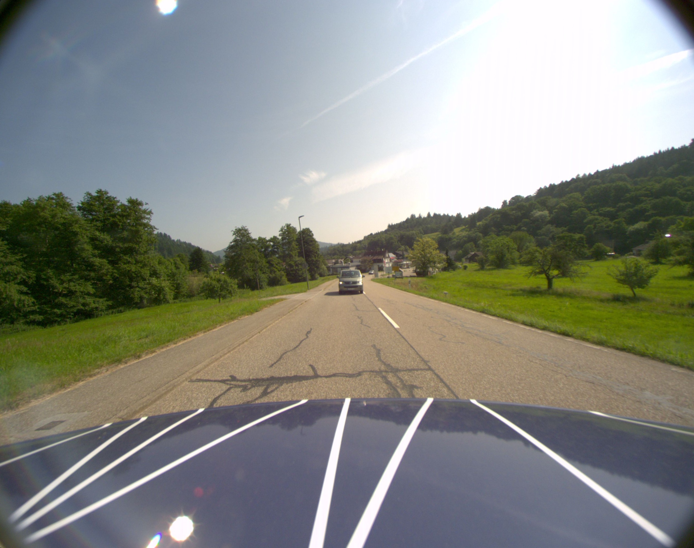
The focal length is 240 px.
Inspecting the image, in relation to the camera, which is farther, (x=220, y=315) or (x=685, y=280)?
(x=685, y=280)

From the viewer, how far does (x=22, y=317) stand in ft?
99.2

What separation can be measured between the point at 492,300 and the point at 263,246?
68234 millimetres

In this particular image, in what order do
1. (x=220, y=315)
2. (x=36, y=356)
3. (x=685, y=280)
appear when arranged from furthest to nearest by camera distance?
(x=685, y=280), (x=220, y=315), (x=36, y=356)

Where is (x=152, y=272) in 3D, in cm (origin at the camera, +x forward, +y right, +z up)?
(4387, -3530, 79)

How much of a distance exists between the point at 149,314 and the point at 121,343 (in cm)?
3706

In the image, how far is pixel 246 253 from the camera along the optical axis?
2532 inches

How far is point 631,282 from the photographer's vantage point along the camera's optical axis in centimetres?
2638

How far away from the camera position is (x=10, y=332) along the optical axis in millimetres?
28060

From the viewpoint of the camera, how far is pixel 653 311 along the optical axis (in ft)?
69.8

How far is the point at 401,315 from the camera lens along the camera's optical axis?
32.2 feet

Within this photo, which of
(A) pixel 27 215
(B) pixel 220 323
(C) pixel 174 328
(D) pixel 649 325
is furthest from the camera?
(A) pixel 27 215

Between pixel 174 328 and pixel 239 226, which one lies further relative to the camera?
pixel 239 226

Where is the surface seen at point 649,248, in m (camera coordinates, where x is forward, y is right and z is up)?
(67.27, 83.11, 7.87)

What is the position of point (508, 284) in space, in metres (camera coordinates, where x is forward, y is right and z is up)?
(42.30, 27.72, -1.41)

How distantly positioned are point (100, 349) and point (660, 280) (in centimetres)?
6476

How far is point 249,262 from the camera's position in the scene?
6423 centimetres

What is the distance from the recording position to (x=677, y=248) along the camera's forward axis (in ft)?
139

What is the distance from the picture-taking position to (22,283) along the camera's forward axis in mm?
31803

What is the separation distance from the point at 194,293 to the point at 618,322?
62.6m

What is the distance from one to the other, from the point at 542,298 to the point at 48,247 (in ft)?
215

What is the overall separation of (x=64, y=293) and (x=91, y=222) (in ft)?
35.6
